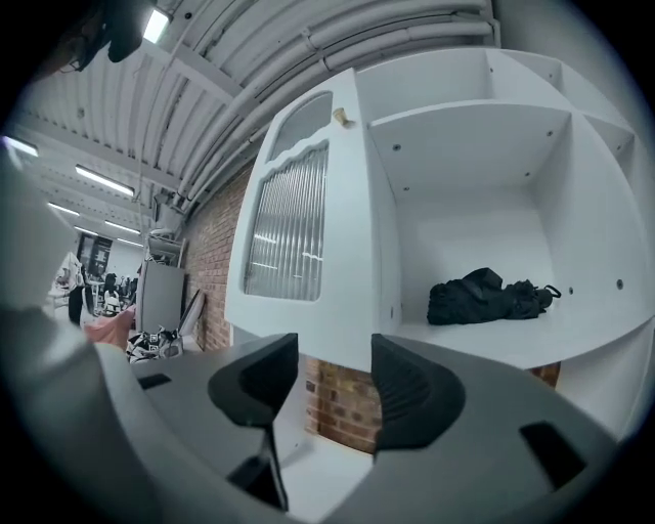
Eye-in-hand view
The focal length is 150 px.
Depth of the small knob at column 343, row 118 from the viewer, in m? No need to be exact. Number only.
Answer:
0.19
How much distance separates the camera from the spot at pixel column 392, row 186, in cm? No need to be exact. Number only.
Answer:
33
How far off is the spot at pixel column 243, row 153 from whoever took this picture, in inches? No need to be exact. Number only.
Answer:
47
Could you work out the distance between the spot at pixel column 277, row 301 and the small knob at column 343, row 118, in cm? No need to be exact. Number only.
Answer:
29
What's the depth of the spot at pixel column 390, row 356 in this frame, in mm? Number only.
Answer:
75
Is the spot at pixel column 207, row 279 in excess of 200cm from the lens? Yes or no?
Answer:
no
